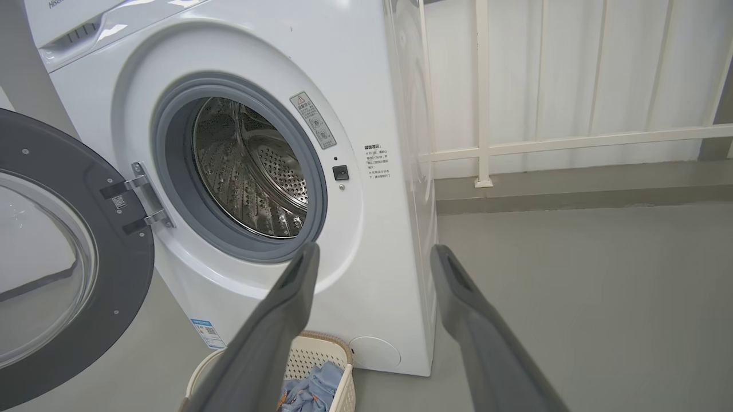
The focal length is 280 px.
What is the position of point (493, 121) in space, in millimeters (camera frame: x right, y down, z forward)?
(476, -309, 1015)

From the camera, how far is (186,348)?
2.465 ft

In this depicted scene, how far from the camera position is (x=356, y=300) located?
488 mm

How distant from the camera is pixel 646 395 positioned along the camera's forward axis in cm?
44.9

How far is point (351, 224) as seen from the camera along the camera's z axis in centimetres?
43.4

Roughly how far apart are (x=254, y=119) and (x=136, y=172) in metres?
0.293

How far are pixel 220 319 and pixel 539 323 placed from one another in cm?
72.6

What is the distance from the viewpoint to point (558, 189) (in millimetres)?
1008

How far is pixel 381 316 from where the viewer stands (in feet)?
1.606

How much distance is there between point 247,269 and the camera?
556 millimetres

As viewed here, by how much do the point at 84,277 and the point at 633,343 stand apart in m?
1.017

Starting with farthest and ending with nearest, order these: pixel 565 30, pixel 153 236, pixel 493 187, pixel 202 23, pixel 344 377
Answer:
1. pixel 493 187
2. pixel 565 30
3. pixel 153 236
4. pixel 344 377
5. pixel 202 23

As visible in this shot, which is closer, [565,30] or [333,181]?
[333,181]

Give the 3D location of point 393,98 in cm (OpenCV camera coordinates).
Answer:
(3.5, -12.3, 32.1)

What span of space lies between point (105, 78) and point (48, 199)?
7.82 inches

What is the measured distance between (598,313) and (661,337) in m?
0.112

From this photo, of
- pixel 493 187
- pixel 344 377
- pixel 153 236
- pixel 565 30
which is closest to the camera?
pixel 344 377

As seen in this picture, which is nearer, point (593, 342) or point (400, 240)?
point (400, 240)

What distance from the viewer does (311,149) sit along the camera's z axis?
0.397 m

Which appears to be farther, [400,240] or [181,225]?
[181,225]

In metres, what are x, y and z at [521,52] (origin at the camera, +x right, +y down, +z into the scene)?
(0.520, -0.499, 0.896)

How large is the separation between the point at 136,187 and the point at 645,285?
1130mm

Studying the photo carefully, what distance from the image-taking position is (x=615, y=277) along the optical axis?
697mm
